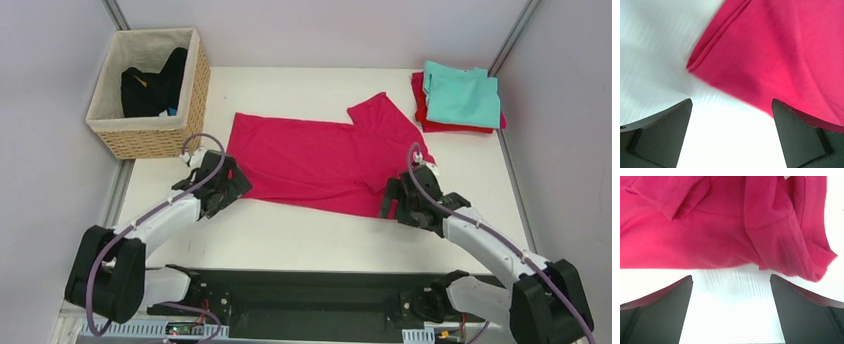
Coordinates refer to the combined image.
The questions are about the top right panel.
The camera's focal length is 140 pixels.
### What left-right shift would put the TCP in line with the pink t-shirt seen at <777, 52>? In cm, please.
It comes to 5.9 cm right.

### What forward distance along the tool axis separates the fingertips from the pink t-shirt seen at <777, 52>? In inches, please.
Something like 2.4 in.

